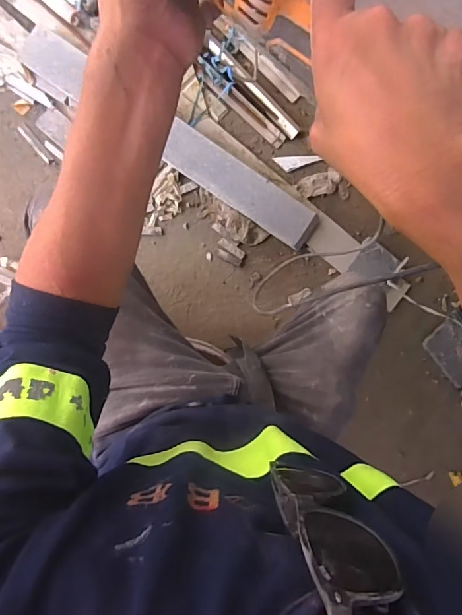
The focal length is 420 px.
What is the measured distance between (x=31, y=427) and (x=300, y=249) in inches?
34.45

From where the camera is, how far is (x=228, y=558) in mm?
204

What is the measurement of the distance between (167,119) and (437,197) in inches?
7.77

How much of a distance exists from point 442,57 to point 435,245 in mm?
103

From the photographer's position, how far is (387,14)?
228 millimetres

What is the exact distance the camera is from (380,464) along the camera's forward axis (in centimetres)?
104.5

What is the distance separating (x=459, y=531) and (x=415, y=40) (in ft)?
3.903

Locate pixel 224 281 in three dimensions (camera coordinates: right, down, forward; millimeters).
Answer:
(-15, -65, 1045)

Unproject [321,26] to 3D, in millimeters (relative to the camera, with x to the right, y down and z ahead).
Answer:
(53, -164, 242)

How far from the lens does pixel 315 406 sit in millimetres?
614

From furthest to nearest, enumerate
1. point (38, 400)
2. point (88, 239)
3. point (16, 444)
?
1. point (88, 239)
2. point (38, 400)
3. point (16, 444)

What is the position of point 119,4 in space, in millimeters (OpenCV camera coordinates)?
(-69, -186, 260)

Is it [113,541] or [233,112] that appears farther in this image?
[233,112]

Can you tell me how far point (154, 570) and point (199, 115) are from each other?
1.038m

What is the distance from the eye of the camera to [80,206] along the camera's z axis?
30.9cm

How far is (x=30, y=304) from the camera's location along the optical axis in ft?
1.078

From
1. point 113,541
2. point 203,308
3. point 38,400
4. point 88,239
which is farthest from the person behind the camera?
point 203,308

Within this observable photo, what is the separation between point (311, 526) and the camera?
216 mm

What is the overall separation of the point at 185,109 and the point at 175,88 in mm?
810

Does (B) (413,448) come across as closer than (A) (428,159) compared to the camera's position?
No

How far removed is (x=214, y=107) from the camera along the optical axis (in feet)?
3.461

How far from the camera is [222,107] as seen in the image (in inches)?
41.51

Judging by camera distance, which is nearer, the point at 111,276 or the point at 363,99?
the point at 363,99
